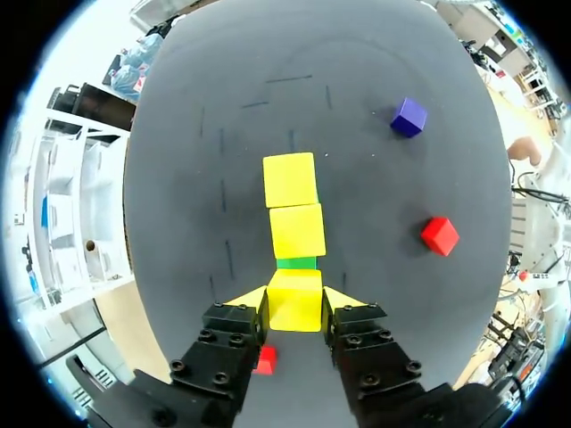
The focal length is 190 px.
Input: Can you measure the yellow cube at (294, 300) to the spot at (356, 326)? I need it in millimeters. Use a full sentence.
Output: A string stretched from the yellow cube at (294, 300) to the spot at (356, 326) would measure 37 mm.
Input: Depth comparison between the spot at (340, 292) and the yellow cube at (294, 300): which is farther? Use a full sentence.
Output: Between the yellow cube at (294, 300) and the spot at (340, 292), the one that lies farther from the camera is the spot at (340, 292).
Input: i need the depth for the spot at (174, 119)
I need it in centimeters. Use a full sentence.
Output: Seen from the camera, the spot at (174, 119) lies at a depth of 20.7 cm.
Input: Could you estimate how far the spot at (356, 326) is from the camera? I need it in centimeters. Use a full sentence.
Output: The distance from the camera to the spot at (356, 326) is 6.8 cm.
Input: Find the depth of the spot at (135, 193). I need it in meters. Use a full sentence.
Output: The z-distance from the camera to the spot at (135, 193) is 0.221 m.
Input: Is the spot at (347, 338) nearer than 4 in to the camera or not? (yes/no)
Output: Yes
